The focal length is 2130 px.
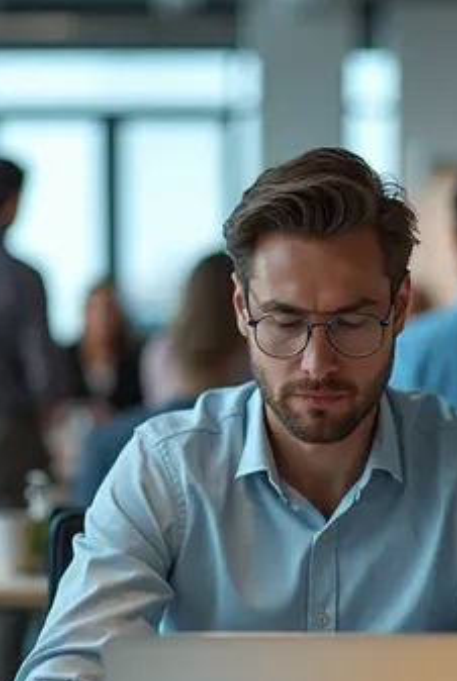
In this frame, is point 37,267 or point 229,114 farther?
point 229,114

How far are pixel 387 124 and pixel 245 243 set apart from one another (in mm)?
12917

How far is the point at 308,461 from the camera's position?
235 cm

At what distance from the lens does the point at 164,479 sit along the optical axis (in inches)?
92.0

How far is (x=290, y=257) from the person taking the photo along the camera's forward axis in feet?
7.43

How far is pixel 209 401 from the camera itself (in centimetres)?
242

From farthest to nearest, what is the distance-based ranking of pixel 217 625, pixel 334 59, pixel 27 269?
pixel 334 59
pixel 27 269
pixel 217 625

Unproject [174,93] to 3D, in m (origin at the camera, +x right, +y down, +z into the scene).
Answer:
(-0.40, -1.84, 16.11)

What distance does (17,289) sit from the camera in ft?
25.3

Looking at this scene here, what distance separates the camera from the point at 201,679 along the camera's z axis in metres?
1.68

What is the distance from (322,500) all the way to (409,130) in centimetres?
1108

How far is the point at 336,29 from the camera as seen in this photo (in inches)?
543

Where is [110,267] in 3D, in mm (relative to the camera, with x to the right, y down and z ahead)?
(-878, -538, 15932)

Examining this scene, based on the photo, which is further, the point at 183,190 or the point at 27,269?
the point at 183,190

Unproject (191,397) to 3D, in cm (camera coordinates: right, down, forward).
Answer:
(-7, 10, 379)

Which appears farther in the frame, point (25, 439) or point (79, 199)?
point (79, 199)

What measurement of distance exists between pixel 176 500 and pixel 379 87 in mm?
13202

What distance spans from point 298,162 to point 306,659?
2.58 ft

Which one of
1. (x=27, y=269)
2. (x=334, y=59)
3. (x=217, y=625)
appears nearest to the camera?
(x=217, y=625)

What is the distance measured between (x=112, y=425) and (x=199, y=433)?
1.64m

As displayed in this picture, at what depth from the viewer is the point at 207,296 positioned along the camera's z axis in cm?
403

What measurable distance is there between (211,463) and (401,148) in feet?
36.4

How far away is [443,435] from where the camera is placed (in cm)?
238
